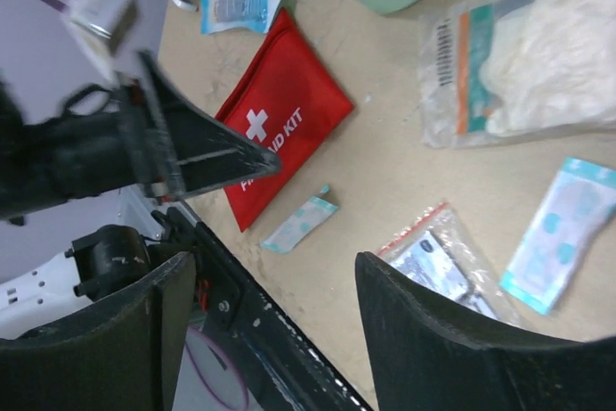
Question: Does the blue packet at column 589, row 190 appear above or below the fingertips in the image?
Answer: The blue packet at column 589, row 190 appears above the fingertips in the image.

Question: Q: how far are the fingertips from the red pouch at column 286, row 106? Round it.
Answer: Looks like 24cm.

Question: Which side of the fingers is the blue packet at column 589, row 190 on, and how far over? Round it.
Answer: My estimate is 17cm to the right.

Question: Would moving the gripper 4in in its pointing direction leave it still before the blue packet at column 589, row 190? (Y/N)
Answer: N

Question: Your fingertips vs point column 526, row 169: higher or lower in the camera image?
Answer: The fingertips are lower in the camera image.

